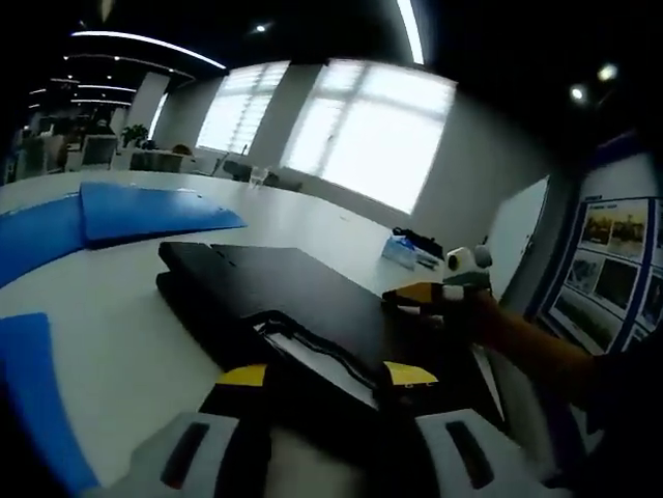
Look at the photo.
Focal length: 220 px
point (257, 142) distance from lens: 9.3 ft
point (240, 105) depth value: 9.7 ft
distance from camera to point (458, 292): 0.9 ft
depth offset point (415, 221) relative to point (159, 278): 6.2 ft
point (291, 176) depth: 8.7 ft
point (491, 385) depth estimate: 0.7 ft
